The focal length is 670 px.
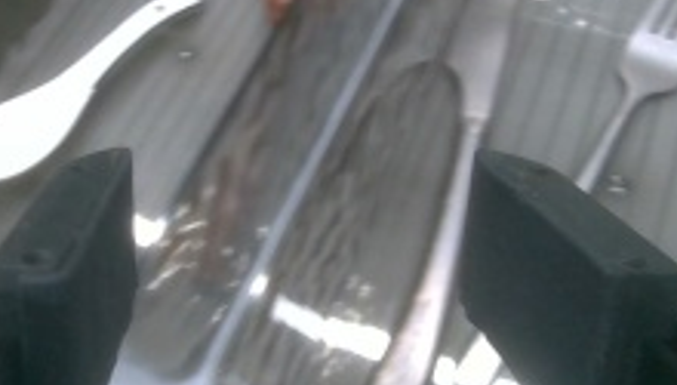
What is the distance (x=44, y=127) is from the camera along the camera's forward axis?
268 millimetres

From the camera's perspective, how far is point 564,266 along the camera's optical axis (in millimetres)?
81

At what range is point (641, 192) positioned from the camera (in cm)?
25.0

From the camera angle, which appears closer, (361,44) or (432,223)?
(432,223)

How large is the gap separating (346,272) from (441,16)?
10.6cm

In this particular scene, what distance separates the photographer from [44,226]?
0.247 feet

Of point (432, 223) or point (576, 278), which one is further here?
point (432, 223)

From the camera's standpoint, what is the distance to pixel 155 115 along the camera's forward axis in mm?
283

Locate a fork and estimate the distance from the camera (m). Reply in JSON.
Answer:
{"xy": [650, 72], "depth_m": 0.273}

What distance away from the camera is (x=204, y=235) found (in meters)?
0.200

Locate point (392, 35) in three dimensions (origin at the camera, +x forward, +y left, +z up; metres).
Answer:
(0.202, -0.015, 0.047)

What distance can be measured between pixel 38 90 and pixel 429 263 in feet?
0.591

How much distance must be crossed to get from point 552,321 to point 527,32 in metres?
0.224

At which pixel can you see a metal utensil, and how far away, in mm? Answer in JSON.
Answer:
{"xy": [441, 229], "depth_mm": 248}

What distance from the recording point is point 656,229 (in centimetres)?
24.4

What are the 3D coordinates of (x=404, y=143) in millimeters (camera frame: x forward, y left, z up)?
(260, -24, 19)

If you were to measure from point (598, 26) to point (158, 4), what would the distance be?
18.8cm

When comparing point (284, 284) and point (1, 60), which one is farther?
point (1, 60)

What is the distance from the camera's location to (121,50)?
0.935 feet
